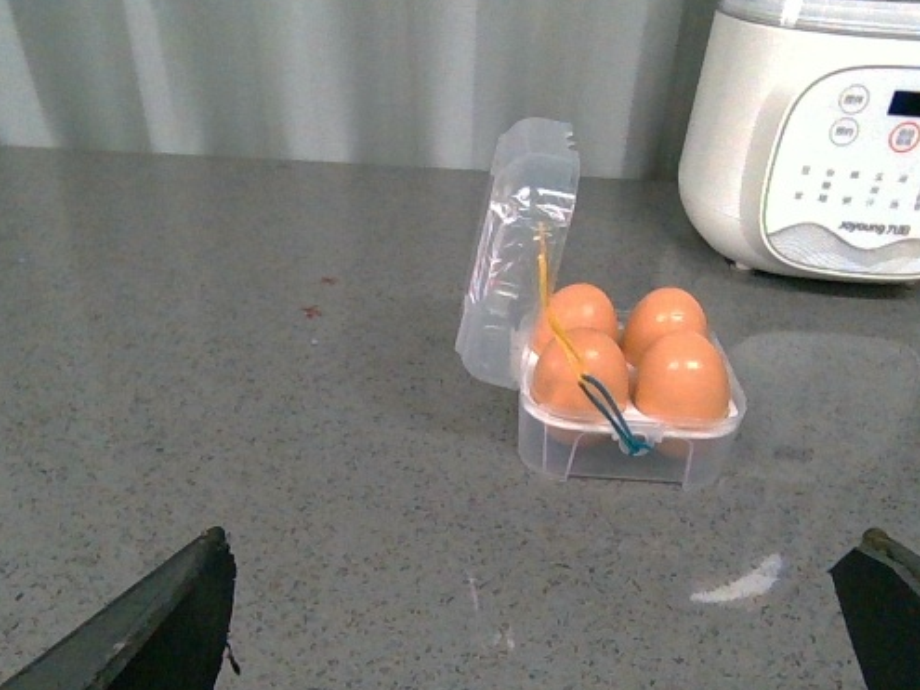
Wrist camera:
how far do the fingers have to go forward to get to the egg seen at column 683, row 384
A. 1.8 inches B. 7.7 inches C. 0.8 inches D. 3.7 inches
B
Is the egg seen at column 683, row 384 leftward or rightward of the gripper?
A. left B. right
B
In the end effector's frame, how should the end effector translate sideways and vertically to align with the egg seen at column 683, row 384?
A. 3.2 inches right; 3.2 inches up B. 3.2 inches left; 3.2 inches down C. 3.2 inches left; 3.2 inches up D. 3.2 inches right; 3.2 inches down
D
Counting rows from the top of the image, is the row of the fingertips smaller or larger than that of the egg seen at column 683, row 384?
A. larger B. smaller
A
